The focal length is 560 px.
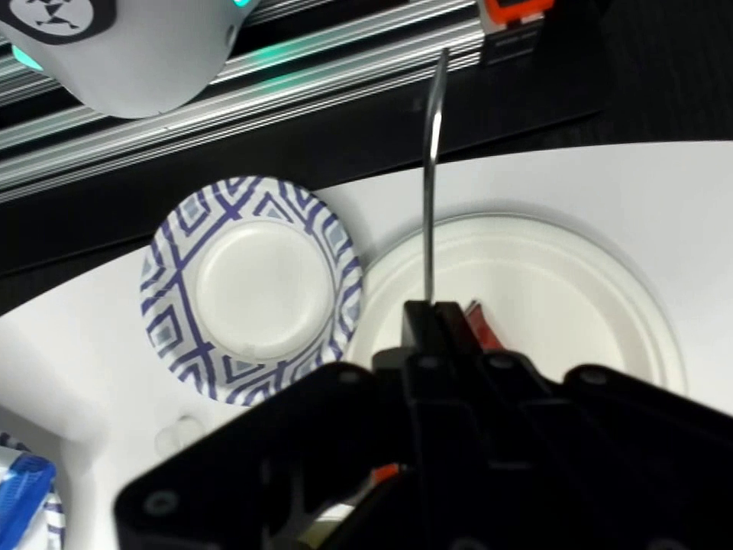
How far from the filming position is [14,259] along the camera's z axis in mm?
419

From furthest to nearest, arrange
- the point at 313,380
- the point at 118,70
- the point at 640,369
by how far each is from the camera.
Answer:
the point at 640,369, the point at 118,70, the point at 313,380

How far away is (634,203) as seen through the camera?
379 mm

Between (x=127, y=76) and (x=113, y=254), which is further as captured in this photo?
(x=113, y=254)

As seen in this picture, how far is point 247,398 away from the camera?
0.36m

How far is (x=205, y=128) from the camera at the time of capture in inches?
15.30

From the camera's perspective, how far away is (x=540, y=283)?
37.9cm

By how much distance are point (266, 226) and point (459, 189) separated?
13.8 cm

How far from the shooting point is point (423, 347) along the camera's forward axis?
0.14 metres

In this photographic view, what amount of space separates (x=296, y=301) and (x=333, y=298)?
0.095 ft

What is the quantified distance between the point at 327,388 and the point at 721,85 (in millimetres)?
900

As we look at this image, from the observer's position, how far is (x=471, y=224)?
37.4 cm

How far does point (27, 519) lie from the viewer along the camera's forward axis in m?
0.36

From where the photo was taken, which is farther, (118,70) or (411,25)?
(411,25)

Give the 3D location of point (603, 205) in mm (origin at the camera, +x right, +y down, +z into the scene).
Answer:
(155, -46, 381)

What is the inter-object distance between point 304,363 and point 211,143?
179 mm

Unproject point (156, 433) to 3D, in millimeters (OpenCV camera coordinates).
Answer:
(-153, 116, 399)

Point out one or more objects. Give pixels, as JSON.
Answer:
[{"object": "silver spoon", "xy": [429, 190]}]
